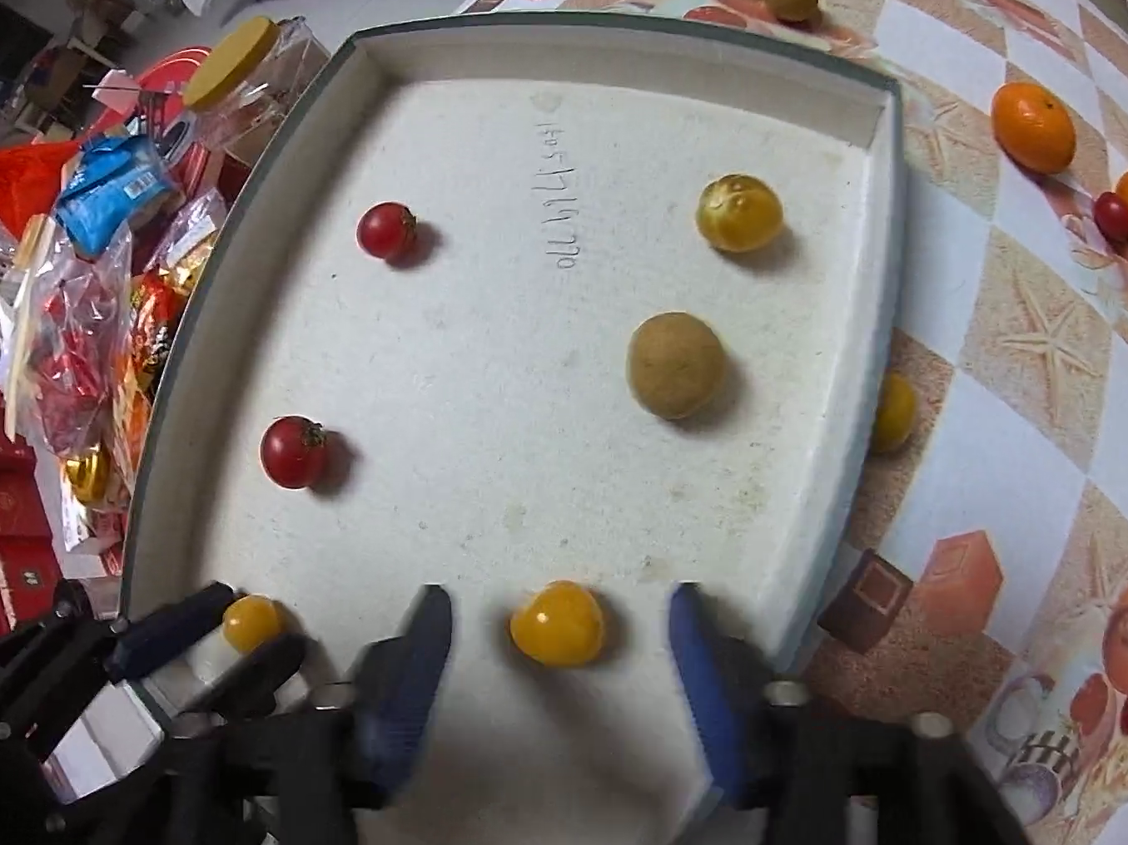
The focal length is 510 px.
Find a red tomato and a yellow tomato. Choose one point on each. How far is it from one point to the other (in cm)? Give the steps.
Red tomato: at (290, 443), depth: about 13.9 cm
Yellow tomato: at (559, 627), depth: about 11.9 cm
Gap in the image plane: about 9.3 cm
Depth gap = 13.9 - 11.9 = 2.0 cm
Total distance = sqrt(gap in the image plane^2 + depth gap^2) = sqrt(9.3^2 + 2.0^2) = 9.5 cm
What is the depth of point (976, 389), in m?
0.114
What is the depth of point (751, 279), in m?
0.131
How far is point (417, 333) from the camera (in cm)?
15.3
